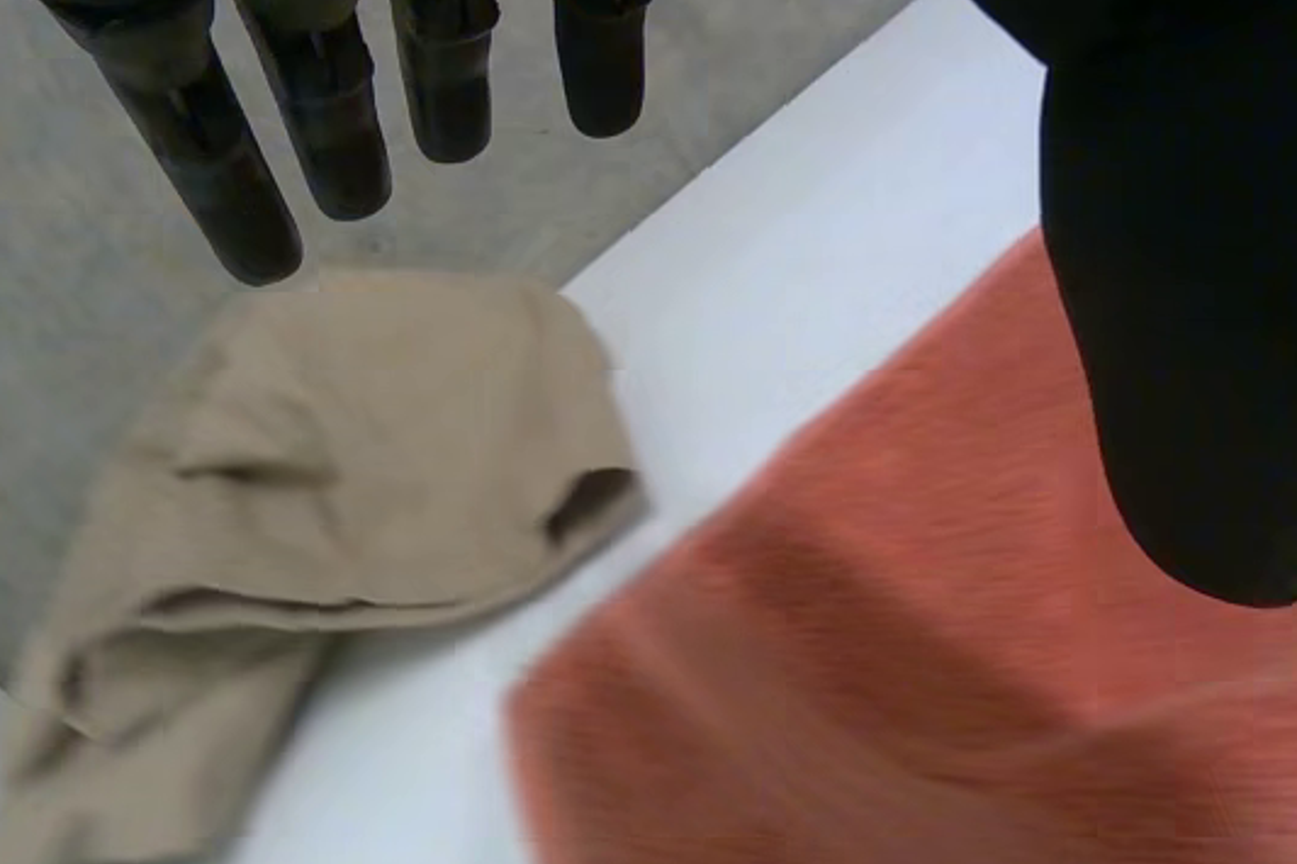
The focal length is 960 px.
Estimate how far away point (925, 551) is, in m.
0.235
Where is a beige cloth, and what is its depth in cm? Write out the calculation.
Pixel: (378, 451)
Opposite edges: (13, 745), (570, 304)
Size in pixels = √((570 - 13)² + (745 - 304)²) = 710 px
Actual size ≈ 28.8 cm
Depth = focal length · actual size / size in pixels = 960 · 28.8 / 710 = 38.9 cm
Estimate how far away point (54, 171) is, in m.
0.531
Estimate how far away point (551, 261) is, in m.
0.641
